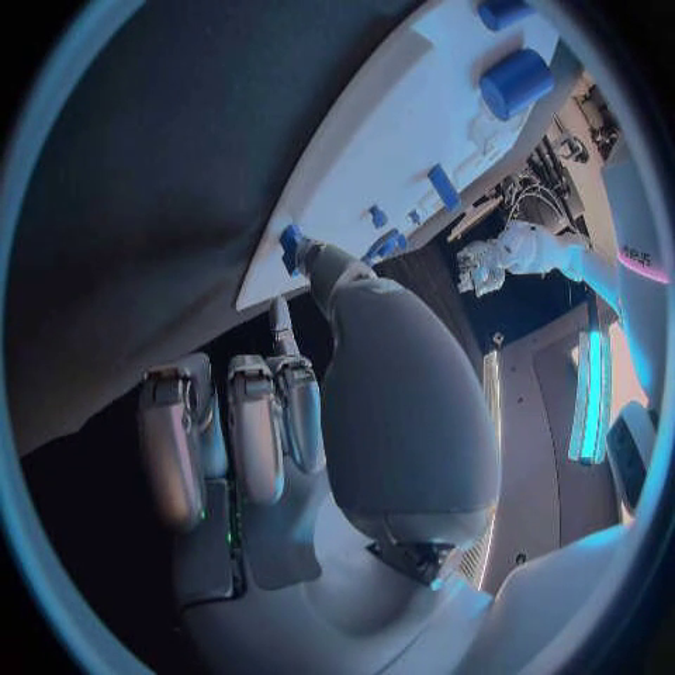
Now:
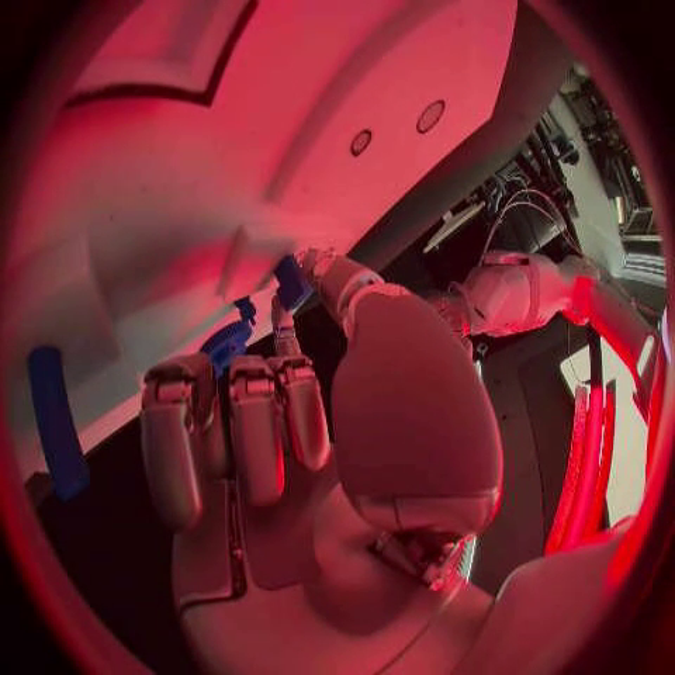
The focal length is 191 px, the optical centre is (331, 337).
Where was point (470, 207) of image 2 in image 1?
[489, 201]
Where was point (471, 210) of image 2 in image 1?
[490, 203]
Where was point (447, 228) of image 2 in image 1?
[469, 219]
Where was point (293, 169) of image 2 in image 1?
[466, 164]
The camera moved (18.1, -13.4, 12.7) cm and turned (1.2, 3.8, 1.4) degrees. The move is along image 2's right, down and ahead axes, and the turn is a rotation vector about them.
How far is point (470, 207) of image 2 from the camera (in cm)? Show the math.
In image 1: (489, 201)
Lens distortion: too large to triangulate
Depth ≈ 99.3 cm
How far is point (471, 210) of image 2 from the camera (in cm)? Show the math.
In image 1: (490, 203)
Lens distortion: too large to triangulate
Depth ≈ 98.1 cm
